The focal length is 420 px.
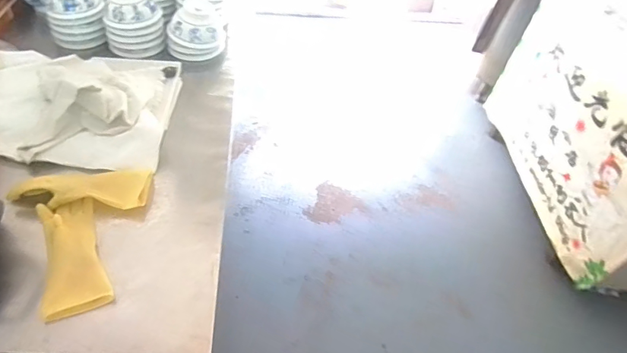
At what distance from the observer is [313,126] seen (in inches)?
92.65

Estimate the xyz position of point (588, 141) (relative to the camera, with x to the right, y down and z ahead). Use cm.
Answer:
(97.2, -12.0, 175.0)

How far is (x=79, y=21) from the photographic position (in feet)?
3.941

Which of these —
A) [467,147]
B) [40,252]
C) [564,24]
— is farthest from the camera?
[467,147]

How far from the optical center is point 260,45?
243.2 centimetres

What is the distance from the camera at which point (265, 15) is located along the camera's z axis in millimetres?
2601

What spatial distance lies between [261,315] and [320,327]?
0.744 ft

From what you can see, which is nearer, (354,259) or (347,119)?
(354,259)

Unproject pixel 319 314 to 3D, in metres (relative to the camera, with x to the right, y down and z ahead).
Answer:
(0.012, 0.538, 1.654)

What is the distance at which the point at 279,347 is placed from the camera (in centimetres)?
148.0

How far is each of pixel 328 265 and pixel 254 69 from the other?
118.2cm

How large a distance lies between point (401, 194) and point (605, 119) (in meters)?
0.750

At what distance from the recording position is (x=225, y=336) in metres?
1.445

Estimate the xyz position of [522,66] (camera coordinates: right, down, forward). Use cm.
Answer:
(92.0, -49.5, 215.4)

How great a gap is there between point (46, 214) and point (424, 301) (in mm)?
1372

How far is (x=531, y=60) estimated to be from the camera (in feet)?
6.857

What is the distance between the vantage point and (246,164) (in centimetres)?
200.8

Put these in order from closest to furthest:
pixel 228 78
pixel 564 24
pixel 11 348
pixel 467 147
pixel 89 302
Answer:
pixel 11 348 → pixel 89 302 → pixel 228 78 → pixel 564 24 → pixel 467 147

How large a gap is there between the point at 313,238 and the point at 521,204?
0.955 metres

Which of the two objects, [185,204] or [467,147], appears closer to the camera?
[185,204]

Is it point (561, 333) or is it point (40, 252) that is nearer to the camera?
point (40, 252)

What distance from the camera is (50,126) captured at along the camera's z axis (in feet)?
2.995

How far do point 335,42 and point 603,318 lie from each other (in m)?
1.925
